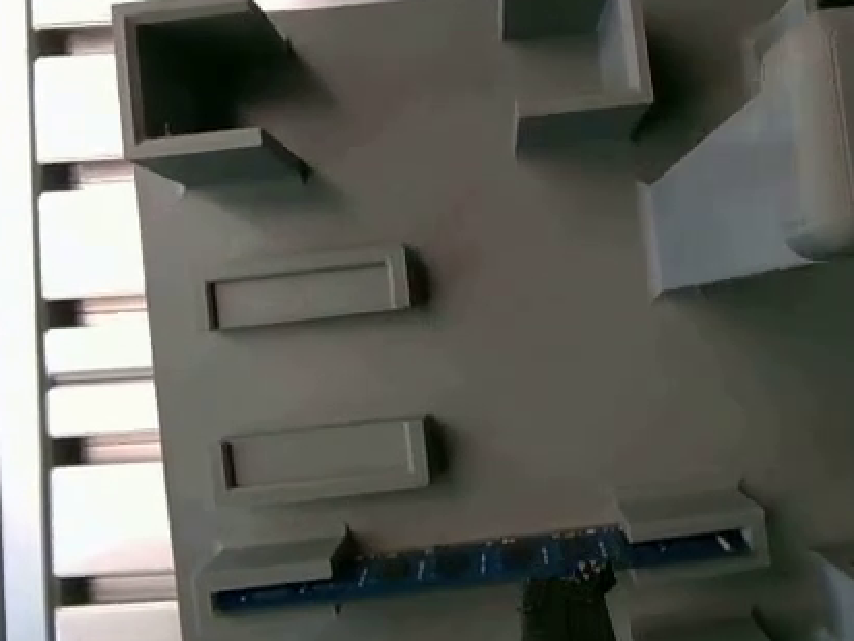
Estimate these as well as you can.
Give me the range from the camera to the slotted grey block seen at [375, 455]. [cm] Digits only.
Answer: 21.9
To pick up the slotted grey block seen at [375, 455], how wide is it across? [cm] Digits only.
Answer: 1.8
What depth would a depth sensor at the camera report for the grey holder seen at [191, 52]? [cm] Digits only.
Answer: 21.4
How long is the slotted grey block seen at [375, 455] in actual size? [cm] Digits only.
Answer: 5.6
